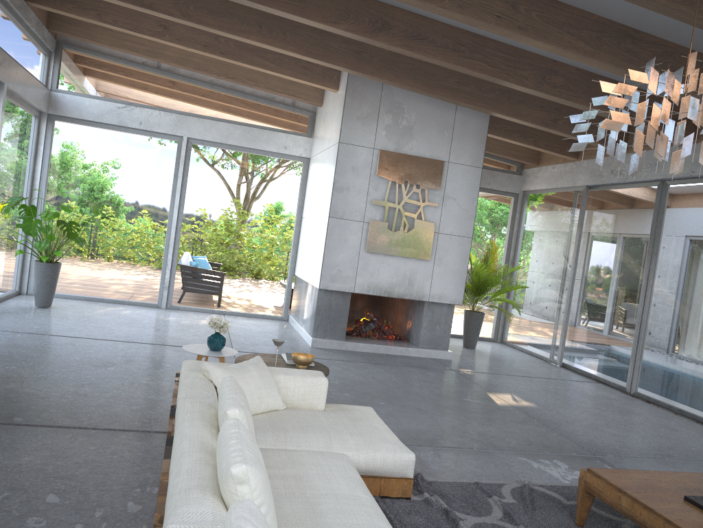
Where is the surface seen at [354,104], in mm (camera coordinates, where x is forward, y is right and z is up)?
(7869, 40, 2054)

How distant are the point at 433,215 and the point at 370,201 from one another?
91 centimetres

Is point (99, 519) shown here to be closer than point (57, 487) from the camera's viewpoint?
Yes

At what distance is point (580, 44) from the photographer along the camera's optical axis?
5.31 meters

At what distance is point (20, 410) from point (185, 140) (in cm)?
602

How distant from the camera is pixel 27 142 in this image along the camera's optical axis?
28.1 feet

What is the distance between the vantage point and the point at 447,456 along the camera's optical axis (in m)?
4.40

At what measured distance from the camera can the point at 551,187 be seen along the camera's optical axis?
389 inches

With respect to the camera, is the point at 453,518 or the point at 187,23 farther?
the point at 187,23

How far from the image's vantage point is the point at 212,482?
2.19m

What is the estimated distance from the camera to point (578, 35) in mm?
5304

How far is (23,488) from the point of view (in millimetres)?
3045

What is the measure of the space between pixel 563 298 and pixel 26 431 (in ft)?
25.0

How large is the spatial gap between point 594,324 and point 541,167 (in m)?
2.96

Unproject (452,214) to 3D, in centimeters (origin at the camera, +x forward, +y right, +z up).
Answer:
(831, 137, 68)

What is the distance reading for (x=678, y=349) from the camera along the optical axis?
7123 millimetres

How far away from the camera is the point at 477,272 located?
9723 mm

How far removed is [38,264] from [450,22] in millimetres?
5931

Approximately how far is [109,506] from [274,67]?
6.33 metres

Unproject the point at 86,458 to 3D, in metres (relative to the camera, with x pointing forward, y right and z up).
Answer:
(3.50, -1.53, -1.12)

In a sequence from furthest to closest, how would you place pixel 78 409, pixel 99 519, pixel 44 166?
pixel 44 166 → pixel 78 409 → pixel 99 519

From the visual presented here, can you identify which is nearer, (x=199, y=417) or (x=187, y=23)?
(x=199, y=417)

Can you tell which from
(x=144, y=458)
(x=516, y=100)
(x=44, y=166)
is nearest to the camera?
(x=144, y=458)
